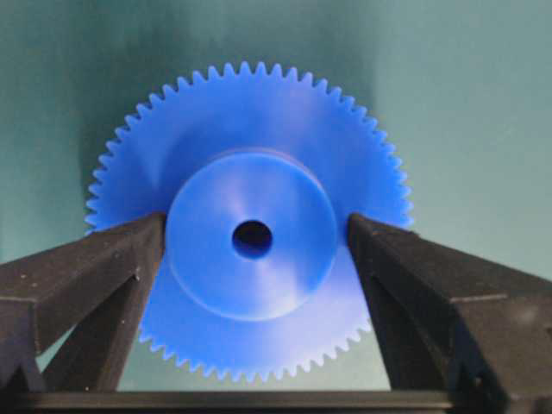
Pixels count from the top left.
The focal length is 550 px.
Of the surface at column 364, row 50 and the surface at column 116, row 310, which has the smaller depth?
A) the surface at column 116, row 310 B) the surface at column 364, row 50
A
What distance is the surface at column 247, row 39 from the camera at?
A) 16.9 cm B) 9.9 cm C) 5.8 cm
A
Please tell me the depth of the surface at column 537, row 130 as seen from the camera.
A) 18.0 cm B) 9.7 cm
A
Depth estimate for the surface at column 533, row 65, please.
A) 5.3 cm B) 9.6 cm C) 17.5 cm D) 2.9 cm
C
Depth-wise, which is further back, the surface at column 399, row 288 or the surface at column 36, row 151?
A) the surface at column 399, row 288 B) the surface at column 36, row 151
B
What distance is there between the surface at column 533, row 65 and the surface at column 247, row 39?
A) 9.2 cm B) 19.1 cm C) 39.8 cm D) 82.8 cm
A
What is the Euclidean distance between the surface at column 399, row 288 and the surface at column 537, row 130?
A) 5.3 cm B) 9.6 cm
B
